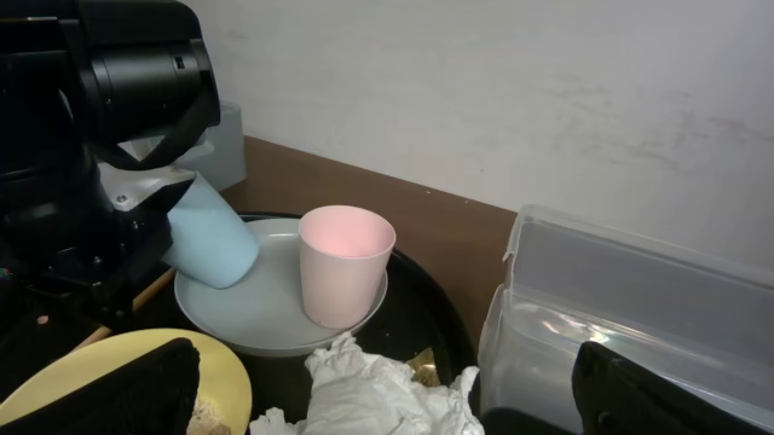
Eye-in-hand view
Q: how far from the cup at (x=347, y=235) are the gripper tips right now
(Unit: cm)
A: Close to 24.8cm.
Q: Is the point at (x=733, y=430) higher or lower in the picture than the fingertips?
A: The point at (x=733, y=430) is lower in the picture.
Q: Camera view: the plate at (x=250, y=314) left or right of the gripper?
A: From what I can see, left.
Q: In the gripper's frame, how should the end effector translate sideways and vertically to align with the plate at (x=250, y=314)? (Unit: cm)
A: The gripper should go 11.5cm to the left and 14.4cm down.
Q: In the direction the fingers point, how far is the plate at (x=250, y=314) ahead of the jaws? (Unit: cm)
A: That'd be 19.7cm.
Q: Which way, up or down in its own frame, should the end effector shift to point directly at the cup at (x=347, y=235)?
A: To aim directly at the cup at (x=347, y=235), the end effector must shift, in its own frame, down.
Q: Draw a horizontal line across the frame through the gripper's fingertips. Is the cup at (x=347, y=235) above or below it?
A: The cup at (x=347, y=235) appears above the gripper's fingertips in the frame.
